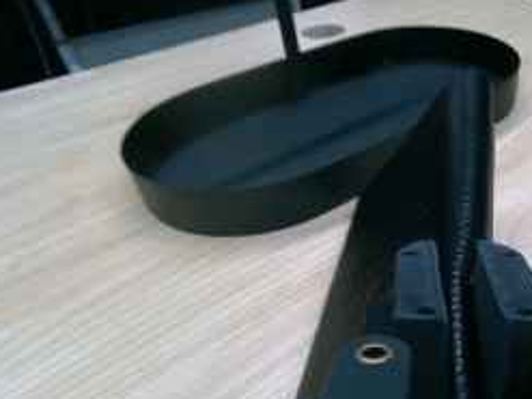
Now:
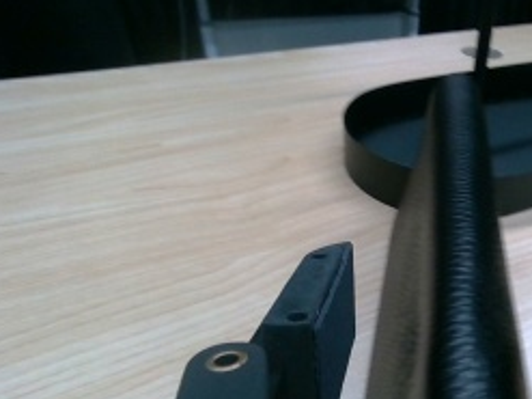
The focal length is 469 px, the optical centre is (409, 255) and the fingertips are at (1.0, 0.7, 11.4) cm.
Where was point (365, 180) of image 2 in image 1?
[159, 209]
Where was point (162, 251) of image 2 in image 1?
out of view
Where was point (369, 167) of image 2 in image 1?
[159, 196]
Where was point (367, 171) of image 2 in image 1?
[159, 201]
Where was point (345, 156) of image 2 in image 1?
[137, 186]
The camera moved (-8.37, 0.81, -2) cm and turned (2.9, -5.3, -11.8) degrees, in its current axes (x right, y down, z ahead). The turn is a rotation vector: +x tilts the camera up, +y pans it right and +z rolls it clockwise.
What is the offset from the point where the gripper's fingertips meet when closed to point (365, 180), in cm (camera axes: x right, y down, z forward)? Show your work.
Same point in image 1: (159, 209)
Lens distortion: small
Without the rotation = (159, 209) rotated by (-2.9, 5.3, 11.8) degrees = (225, 191)
Parallax in x = 225 - 365 = -140 px
Pixels from centre = 225 - 409 = -184 px
Depth = (focal length * move right - pixels from centre * move ahead) / parallax = (469 * (-8.37) - (-184) * (-2)) / (-140) = (-3925.53 - 368) / (-140) = -4293.53 / (-140) = 30.7 cm
Right of the camera = (x - centre x) * depth / focal length = (365 - 409) * 30.7 / 469 = -2.9 cm
Down from the camera = (y - centre y) * depth / focal length = (180 - 255) * 30.7 / 469 = -4.9 cm
Offset = (right, down, depth) - fingertips = (-2.9, -4.9, 30.7) - (1.0, 0.7, 11.4) = (-3.9, -5.6, 19.3) cm
Between the fingers? no
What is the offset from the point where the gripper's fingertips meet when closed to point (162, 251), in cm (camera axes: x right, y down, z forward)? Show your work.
Same point in image 1: out of view, so can't triangulate
Estimated depth ~ 24.5 cm
Right of the camera = (x - centre x) * depth / focal length = (162 - 409) * 24.5 / 469 = -12.9 cm
Down from the camera = (y - centre y) * depth / focal length = (251 - 255) * 24.5 / 469 = -0.2 cm
Offset = (right, down, depth) - fingertips = (-12.9, -0.2, 24.5) - (1.0, 0.7, 11.4) = (-13.9, -0.9, 13.1) cm
Between the fingers? no
